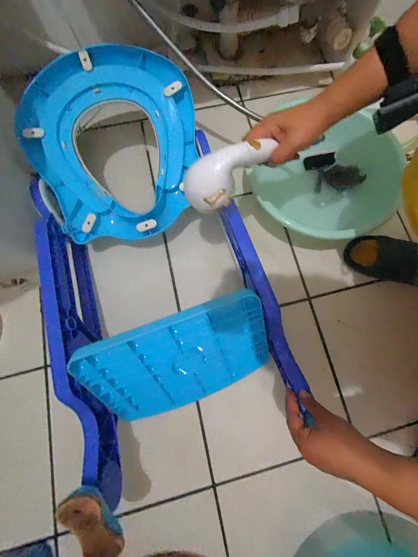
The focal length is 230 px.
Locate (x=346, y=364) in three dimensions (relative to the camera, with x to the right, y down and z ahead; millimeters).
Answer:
(319, 192, 526)

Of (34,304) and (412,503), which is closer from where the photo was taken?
(412,503)

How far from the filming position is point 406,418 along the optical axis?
1.603ft

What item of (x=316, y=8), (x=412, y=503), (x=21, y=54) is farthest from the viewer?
(x=21, y=54)

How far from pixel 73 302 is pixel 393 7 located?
3.188 ft

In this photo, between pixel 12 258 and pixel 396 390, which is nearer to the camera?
pixel 396 390

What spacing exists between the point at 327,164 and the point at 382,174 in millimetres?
131

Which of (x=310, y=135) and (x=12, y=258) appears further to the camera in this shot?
(x=12, y=258)

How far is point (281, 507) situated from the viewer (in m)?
0.47

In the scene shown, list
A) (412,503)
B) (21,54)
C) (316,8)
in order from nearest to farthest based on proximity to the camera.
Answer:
1. (412,503)
2. (316,8)
3. (21,54)

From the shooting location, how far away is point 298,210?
1.882 ft

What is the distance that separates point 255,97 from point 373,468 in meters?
0.85

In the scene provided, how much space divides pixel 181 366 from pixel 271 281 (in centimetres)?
27.2

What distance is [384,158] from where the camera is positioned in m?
0.52

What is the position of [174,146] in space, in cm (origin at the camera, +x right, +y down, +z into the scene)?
(-7.0, -28.4, 48.3)

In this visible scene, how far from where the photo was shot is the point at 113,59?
46.5 centimetres

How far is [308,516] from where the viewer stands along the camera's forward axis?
0.47 metres

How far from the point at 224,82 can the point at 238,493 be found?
101.8cm

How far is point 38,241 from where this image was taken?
48.7 cm

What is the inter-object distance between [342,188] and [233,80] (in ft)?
1.50

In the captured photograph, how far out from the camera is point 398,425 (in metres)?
0.48

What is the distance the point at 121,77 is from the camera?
46.6 centimetres

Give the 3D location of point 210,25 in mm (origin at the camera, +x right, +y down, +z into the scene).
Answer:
(6, -588, 500)
